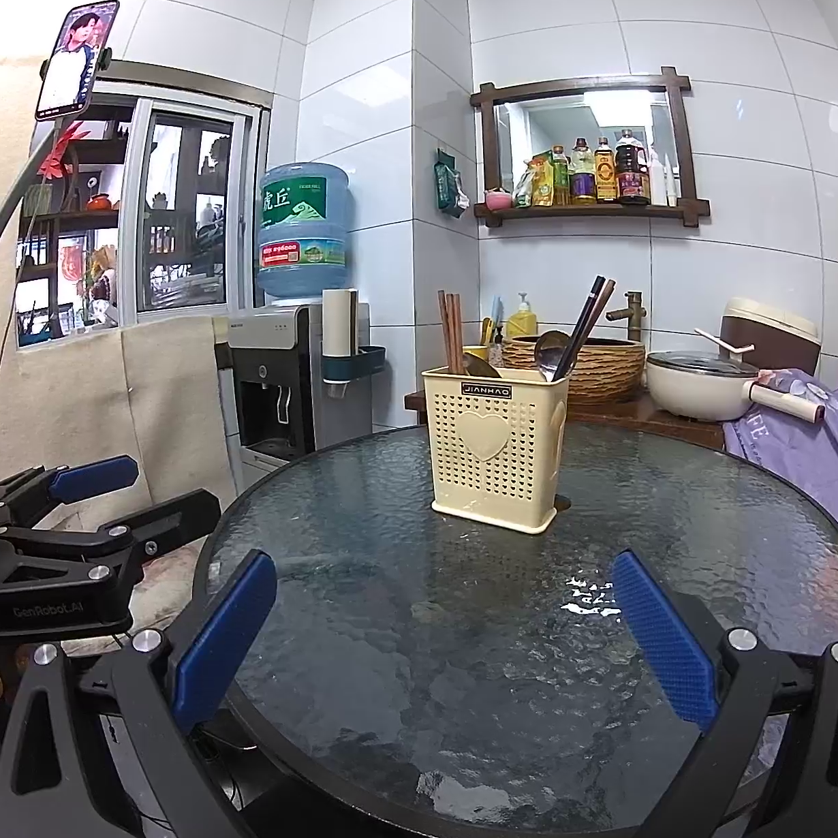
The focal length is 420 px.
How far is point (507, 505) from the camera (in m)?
0.42
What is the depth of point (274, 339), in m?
0.99
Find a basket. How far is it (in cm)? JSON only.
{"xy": [497, 434], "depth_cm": 40.5}
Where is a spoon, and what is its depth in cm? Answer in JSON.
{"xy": [550, 347], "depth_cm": 40.8}
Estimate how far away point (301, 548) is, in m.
0.39
